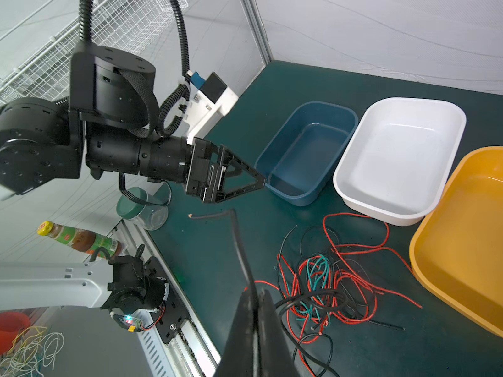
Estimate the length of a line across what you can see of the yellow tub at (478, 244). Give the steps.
True span: about 24.2 cm
Edges: (478, 149), (478, 323)
Apparent span = 323 - 149 = 174 px
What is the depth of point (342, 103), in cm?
58.2
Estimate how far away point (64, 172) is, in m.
0.208
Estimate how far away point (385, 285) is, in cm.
35.3
